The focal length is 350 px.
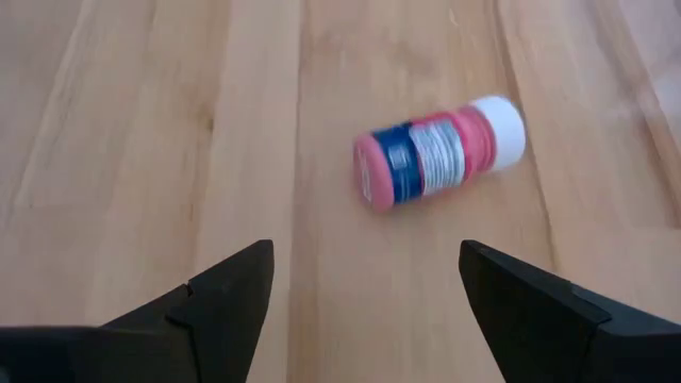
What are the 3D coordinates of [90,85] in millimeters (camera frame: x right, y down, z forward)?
(-141, -62, 197)

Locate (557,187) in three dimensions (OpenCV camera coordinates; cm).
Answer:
(12.4, -0.3, 19.3)

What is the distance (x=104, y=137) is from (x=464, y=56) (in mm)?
219

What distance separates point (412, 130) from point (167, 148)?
129 mm

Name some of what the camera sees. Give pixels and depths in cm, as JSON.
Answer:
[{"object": "toppled pink-labelled bottle", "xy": [438, 151], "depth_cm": 16.4}]

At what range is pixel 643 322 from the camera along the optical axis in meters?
0.058

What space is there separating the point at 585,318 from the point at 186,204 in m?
0.168

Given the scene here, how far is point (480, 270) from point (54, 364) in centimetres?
9.0

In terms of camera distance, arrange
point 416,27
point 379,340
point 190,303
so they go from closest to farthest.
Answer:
point 190,303
point 379,340
point 416,27

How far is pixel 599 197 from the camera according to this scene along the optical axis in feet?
0.634

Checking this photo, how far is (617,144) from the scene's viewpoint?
0.678 ft

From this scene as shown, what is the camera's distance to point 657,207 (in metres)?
0.193

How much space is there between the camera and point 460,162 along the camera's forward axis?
168mm

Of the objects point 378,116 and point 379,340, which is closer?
point 379,340

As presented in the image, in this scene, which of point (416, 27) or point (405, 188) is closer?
point (405, 188)

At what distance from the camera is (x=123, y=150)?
0.604 feet

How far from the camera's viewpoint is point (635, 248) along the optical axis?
18.4 centimetres

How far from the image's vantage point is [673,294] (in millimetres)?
176
